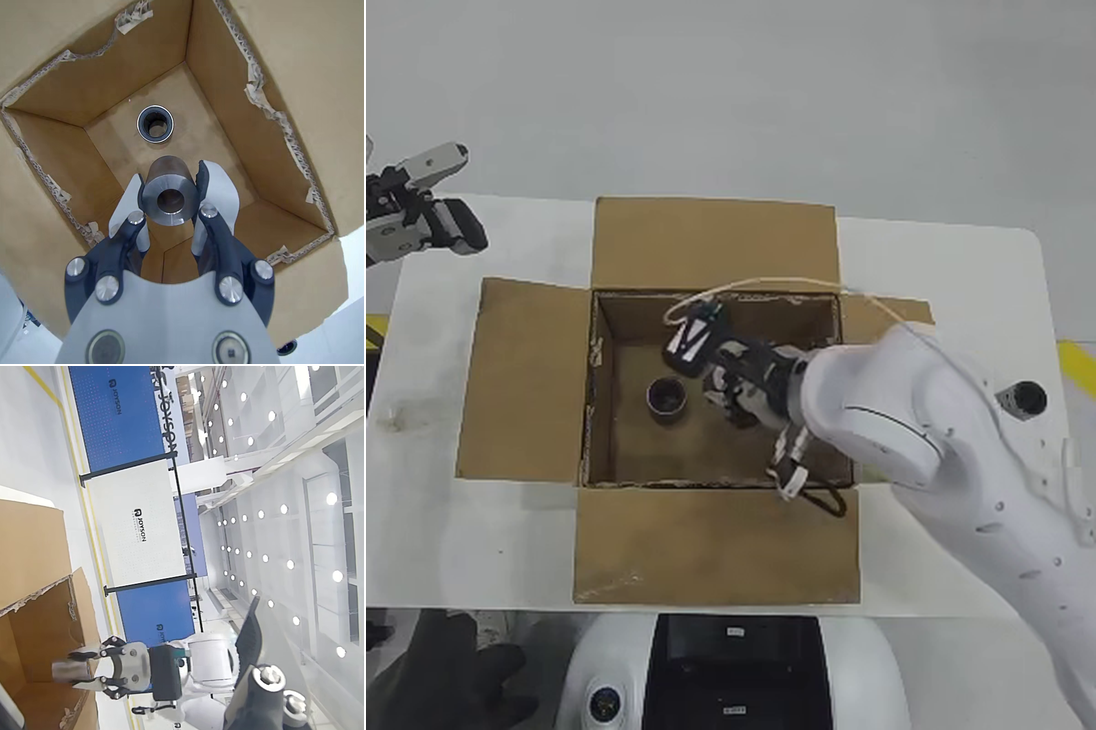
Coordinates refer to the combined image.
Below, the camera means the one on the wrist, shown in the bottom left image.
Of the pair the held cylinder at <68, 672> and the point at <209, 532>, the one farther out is the point at <209, 532>.
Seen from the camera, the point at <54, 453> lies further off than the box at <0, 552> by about 2.28 meters.
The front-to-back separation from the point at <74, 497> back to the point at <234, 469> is 3.29 meters.
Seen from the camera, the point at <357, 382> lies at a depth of 4.41 meters.
